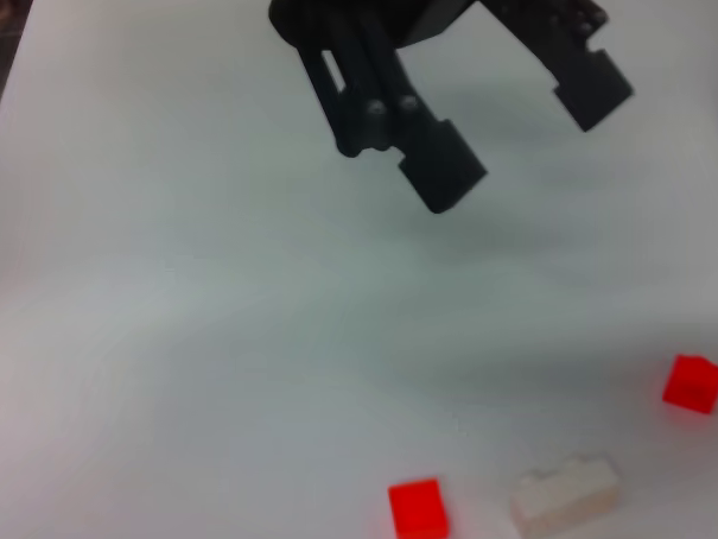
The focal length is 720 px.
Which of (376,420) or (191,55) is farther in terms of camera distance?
(191,55)

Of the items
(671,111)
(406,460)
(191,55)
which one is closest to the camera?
(406,460)

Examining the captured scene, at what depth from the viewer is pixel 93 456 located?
0.821 ft

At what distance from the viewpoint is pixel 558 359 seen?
26.0cm

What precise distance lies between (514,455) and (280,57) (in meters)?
0.267

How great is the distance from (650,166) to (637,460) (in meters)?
0.146

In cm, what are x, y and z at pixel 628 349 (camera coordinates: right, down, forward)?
(9.7, 2.9, 26.0)

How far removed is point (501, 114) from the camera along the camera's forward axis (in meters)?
0.357

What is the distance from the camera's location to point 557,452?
236 millimetres

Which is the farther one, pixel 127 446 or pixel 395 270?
pixel 395 270

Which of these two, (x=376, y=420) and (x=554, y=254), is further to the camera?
(x=554, y=254)

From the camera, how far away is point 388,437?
245 millimetres

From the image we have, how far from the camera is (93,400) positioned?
26.5 centimetres

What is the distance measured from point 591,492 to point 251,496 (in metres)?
0.107

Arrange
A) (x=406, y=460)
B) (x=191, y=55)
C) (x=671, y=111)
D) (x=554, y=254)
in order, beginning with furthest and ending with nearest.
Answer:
1. (x=191, y=55)
2. (x=671, y=111)
3. (x=554, y=254)
4. (x=406, y=460)

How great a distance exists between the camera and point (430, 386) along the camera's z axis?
0.257 m

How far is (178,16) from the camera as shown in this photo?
450mm

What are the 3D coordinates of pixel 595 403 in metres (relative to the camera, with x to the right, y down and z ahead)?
(0.081, 0.046, 0.247)

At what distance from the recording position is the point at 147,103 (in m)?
0.388

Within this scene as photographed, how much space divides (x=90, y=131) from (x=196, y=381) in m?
0.176

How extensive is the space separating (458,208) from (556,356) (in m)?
0.085

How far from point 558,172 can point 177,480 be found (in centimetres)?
20.6

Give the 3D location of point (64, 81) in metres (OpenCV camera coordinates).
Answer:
(-0.165, -0.106, 0.409)
